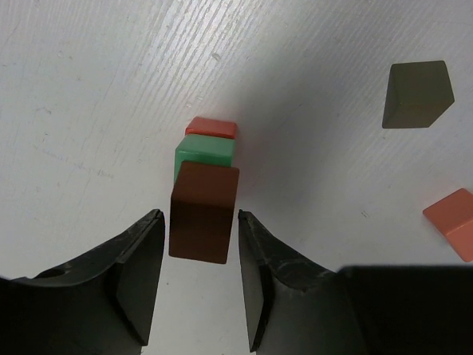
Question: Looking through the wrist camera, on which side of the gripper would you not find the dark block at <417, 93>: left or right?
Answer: left

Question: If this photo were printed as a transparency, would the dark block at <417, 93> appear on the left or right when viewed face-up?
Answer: right

